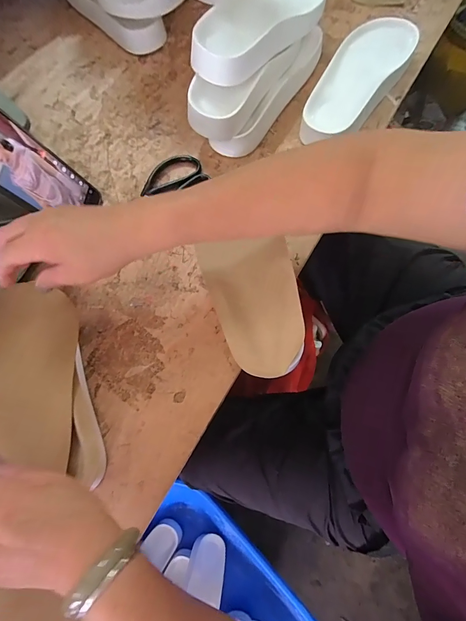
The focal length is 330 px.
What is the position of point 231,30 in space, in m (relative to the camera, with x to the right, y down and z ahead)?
(0.002, -0.344, 0.441)

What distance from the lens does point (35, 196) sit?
392 millimetres

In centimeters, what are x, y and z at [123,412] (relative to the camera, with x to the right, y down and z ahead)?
(-12.4, 12.1, 37.8)

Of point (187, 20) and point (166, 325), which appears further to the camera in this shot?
point (187, 20)

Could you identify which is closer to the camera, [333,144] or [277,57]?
[333,144]

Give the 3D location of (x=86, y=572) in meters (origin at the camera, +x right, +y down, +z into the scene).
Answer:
(-0.109, 0.199, 0.239)

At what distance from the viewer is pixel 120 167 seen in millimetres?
494

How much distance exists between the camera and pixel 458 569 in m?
0.177

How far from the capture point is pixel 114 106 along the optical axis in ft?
1.741

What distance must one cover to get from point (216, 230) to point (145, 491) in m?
0.281

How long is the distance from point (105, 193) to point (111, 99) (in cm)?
16.4

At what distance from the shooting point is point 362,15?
56.2 centimetres

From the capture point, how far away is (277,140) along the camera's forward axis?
48.8cm

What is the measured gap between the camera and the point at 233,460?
499mm

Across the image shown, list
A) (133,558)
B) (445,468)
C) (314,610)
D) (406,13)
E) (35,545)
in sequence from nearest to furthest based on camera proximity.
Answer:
(445,468) < (35,545) < (133,558) < (406,13) < (314,610)

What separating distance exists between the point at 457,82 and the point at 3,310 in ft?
5.268

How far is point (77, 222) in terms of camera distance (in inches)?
11.64

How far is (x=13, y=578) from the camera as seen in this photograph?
0.238m

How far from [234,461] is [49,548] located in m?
0.303

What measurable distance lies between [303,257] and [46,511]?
1.194 ft

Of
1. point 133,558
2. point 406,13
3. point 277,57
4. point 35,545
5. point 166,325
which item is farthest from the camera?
point 406,13

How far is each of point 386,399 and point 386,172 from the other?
0.962 ft

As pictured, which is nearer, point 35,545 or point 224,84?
point 35,545
